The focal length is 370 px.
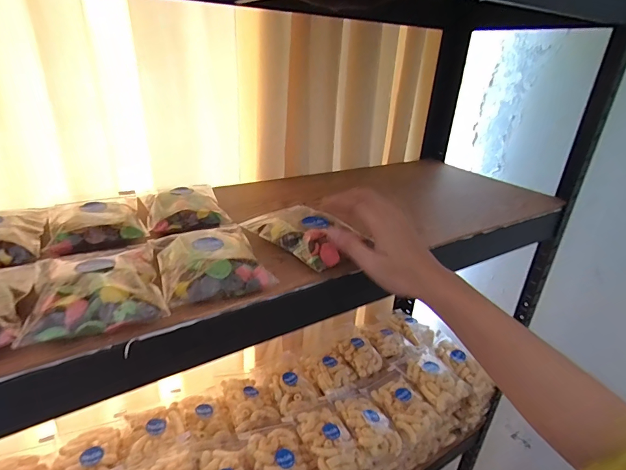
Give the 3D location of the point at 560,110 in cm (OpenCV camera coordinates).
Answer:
(43.9, -22.2, 65.8)

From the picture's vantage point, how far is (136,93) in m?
0.516

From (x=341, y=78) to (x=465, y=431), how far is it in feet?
2.503

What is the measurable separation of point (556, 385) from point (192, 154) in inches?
21.11

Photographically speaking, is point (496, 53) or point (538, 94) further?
point (496, 53)

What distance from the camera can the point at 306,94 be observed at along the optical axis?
24.35 inches

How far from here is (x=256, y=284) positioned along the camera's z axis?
321mm

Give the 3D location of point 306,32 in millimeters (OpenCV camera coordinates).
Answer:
(-10, -312, 569)

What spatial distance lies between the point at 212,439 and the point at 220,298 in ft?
1.277

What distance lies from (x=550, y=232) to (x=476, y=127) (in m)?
0.367

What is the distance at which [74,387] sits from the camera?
76.2cm

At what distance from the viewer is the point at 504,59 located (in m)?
0.794

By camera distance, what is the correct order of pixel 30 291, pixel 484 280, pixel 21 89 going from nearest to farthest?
pixel 30 291, pixel 21 89, pixel 484 280

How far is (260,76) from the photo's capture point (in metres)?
0.582

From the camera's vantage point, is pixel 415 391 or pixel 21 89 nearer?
pixel 21 89

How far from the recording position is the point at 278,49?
562 mm

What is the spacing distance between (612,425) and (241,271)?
31.6 cm

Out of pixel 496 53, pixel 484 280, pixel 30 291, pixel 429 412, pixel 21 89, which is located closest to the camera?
pixel 30 291

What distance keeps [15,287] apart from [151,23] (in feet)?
1.236

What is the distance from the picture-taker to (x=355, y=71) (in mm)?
676

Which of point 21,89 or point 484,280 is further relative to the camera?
point 484,280

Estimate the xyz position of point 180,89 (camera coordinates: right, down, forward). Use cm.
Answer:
(-19.3, -21.2, 54.2)

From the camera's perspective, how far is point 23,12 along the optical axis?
42.2cm
